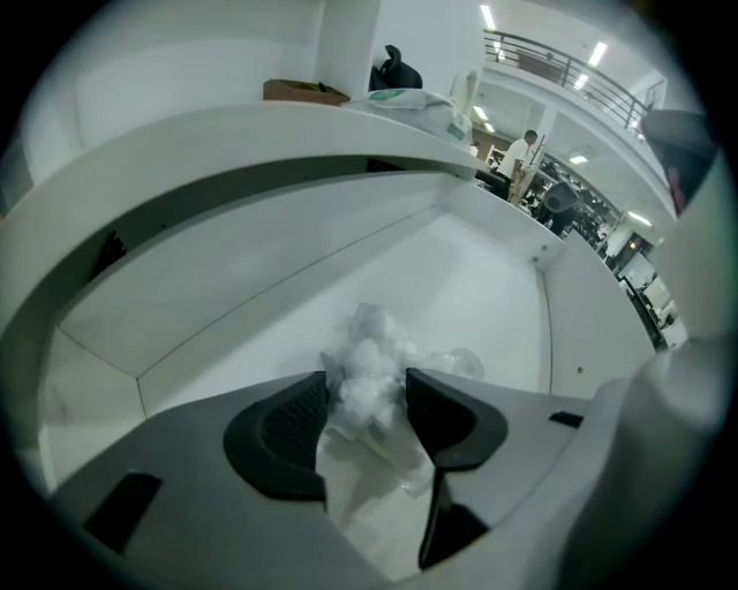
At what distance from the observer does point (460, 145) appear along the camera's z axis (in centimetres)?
18.1

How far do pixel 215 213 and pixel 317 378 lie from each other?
0.115 metres

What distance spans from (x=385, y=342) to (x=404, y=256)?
12.8 centimetres

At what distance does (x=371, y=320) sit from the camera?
0.115m

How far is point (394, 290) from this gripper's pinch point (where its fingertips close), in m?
0.081

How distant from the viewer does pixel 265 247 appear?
4.80 inches

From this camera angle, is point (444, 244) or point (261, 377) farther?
point (444, 244)

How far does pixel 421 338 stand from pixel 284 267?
5.33 inches

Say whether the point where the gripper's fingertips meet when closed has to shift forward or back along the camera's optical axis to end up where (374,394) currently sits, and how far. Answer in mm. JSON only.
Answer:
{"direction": "back", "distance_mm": 19}

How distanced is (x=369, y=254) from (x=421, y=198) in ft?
0.578

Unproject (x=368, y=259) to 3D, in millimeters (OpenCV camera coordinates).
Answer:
(0, -36, 192)

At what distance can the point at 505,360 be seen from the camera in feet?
0.433

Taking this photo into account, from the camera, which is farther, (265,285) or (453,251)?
(453,251)

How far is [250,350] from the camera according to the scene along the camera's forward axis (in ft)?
0.356

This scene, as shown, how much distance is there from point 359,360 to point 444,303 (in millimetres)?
110

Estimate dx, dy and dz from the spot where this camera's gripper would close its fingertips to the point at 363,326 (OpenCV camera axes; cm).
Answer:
(-1.1, -3.0, 0.4)

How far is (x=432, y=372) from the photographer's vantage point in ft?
0.287

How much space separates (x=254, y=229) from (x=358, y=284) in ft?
0.326

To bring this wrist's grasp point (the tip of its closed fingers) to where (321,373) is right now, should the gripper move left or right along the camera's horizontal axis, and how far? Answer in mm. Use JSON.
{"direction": "left", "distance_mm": 35}

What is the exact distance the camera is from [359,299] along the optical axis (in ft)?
0.506

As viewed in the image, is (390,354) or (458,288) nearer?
(390,354)

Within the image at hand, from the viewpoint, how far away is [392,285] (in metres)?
0.172

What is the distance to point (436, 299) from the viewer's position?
0.169m

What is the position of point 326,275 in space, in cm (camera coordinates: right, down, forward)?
(-4.0, -1.5, 16.7)

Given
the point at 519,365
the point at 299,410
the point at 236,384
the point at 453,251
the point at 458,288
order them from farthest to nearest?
1. the point at 453,251
2. the point at 458,288
3. the point at 519,365
4. the point at 236,384
5. the point at 299,410

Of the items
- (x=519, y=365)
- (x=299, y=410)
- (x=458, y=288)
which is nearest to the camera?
(x=299, y=410)

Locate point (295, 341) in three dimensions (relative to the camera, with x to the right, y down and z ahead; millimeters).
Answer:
(-53, 37, 120)
